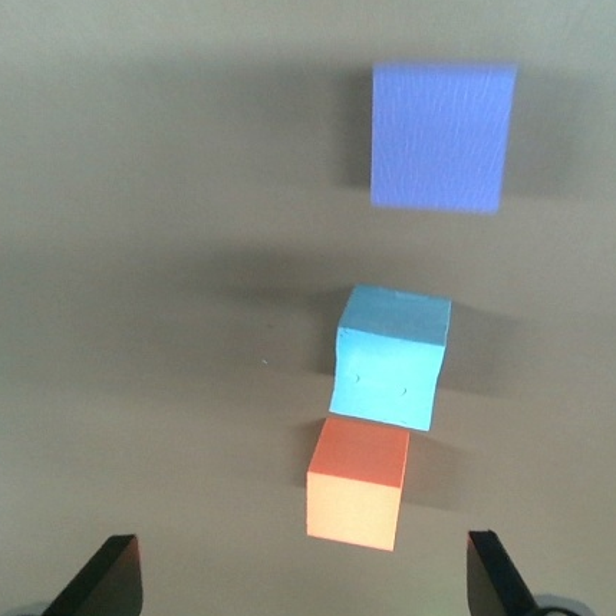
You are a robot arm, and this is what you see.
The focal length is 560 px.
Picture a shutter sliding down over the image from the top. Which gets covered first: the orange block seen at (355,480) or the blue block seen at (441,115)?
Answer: the blue block
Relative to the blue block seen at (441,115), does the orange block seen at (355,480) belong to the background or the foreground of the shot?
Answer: the background
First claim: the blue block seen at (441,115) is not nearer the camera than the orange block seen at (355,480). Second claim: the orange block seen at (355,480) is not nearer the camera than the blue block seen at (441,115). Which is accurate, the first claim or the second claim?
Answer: the second claim
